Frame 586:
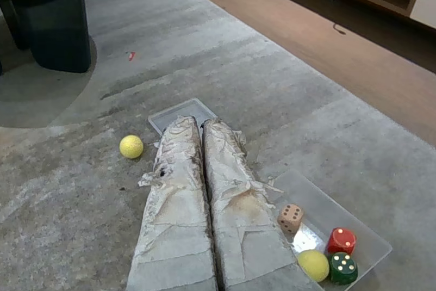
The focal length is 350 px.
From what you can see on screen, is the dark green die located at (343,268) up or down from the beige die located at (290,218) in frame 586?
down
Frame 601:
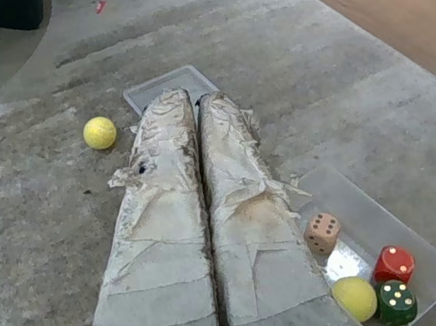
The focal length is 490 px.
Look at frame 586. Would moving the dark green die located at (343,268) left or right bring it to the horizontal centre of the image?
left
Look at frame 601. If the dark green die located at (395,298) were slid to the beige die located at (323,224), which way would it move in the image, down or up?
up
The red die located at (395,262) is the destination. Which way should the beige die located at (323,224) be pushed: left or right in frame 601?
right
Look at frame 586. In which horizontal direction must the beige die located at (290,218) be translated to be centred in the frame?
left
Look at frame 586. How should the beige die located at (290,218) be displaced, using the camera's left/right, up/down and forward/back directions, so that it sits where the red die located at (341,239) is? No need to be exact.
right: 90 mm / down: 36 mm / back: 49 mm
